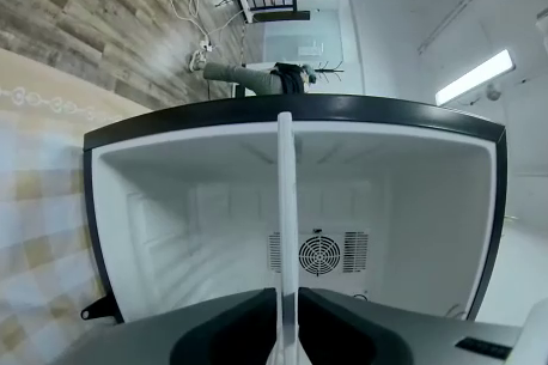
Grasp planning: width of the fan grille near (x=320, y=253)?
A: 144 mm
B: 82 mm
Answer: B
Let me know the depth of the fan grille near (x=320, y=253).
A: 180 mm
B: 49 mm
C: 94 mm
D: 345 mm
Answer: D
